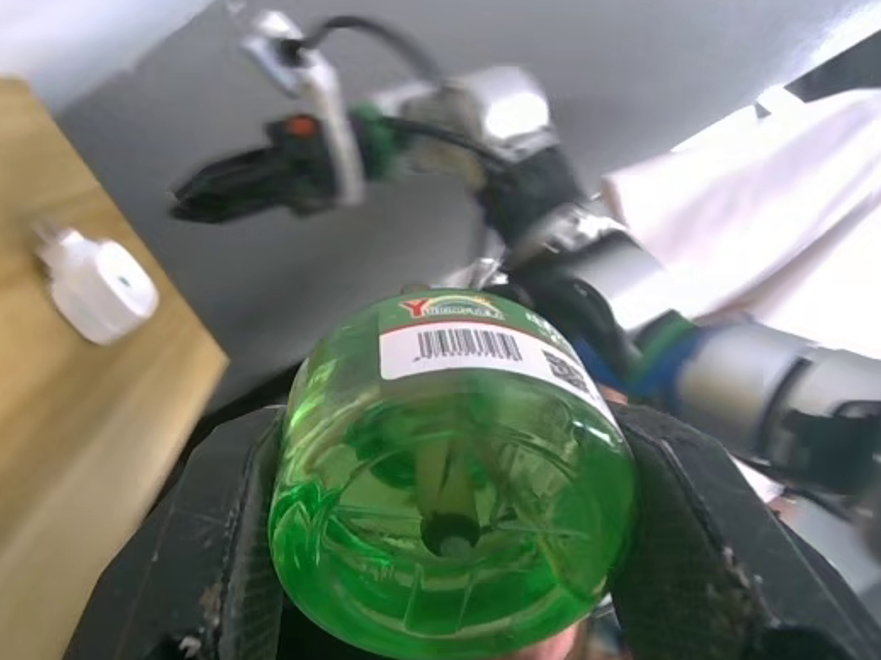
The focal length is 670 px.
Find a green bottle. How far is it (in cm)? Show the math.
Position in the image: (453, 511)
Opposite edges: (283, 449), (632, 508)
Apparent size = sqrt((632 - 283)^2 + (508 - 449)^2) = 354 px
Real size: about 4.0 cm
Depth = focal length * real size / apparent size = 670 * 4.0 / 354 = 7.6 cm
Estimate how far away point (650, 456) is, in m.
0.08
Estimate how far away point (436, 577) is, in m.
0.08
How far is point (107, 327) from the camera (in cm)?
43.0
